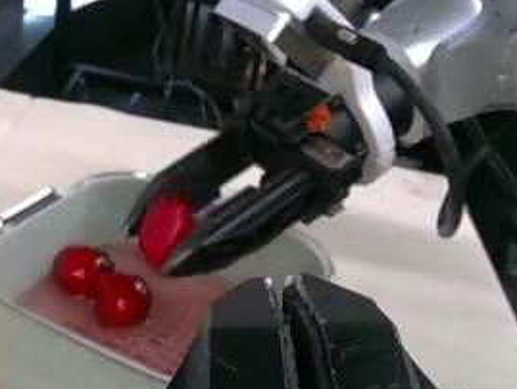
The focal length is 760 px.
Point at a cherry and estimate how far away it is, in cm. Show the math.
Position in the image: (77, 268)
Opposite edges: (63, 289), (94, 249)
Size in pixels = sqrt((94 - 63)**2 + (289 - 249)**2) = 51 px
Actual size ~ 2.5 cm
Distance from the camera = focal length * actual size / size in pixels = 760 * 2.5 / 51 = 37.3 cm
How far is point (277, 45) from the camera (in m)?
0.312
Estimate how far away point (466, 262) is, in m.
0.582
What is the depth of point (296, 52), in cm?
31.4
